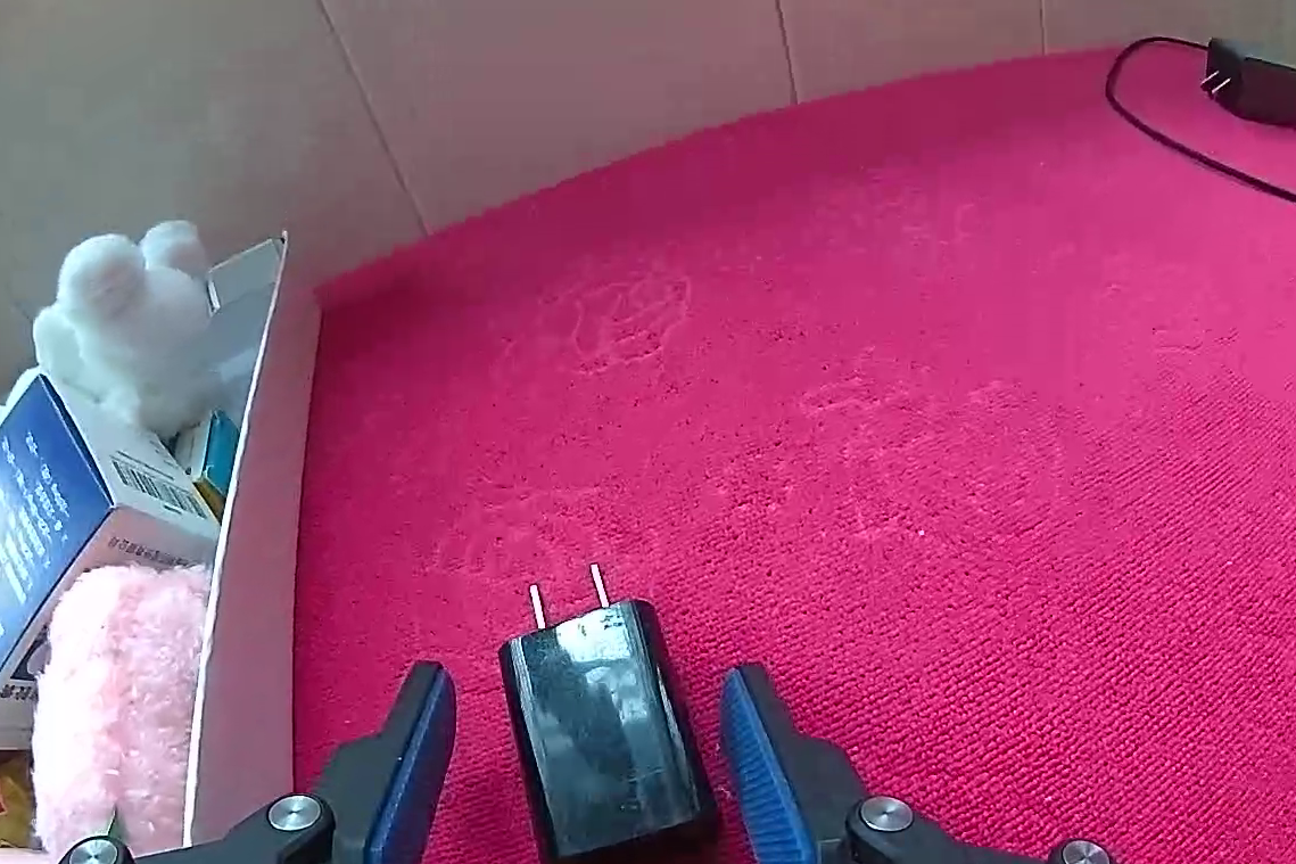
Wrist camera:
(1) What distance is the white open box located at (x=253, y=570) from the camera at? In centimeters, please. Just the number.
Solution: 14.6
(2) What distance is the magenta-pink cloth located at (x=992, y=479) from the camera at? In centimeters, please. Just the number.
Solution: 13.9
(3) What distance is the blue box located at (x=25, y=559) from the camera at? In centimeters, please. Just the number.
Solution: 11.6
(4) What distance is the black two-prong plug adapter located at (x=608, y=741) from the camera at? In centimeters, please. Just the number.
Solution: 10.8
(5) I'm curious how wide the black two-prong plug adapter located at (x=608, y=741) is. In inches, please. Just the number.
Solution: 1.1
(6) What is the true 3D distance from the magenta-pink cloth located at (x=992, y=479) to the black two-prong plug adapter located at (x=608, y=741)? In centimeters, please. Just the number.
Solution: 10.4
